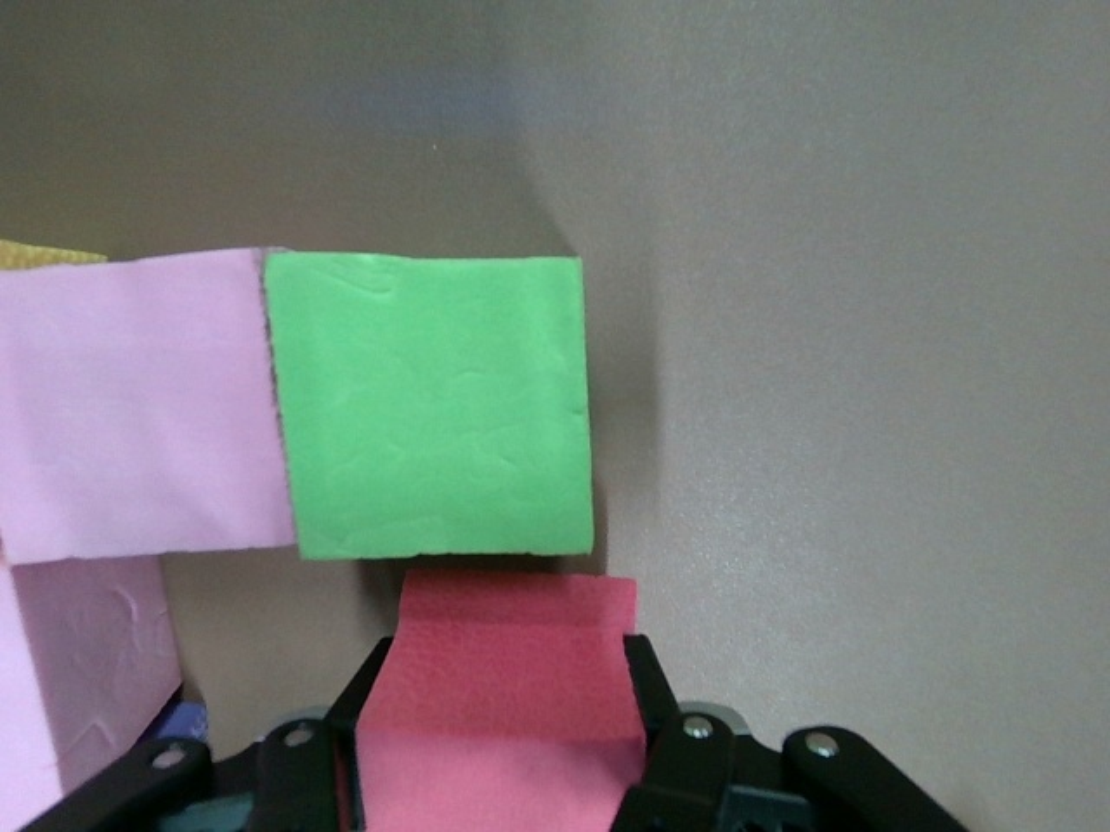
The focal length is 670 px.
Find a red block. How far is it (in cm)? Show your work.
Position in the image: (503, 668)
Opposite edges: (366, 700), (637, 700)
Size in pixels = 637 - 366 = 271 px
Actual size ≈ 4.8 cm
Depth = focal length * actual size / size in pixels = 670 * 4.8 / 271 = 11.9 cm
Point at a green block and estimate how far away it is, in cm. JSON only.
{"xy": [434, 408], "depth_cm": 12.9}
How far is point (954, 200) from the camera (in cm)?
17.8
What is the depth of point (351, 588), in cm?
20.2
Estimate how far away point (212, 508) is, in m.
0.13
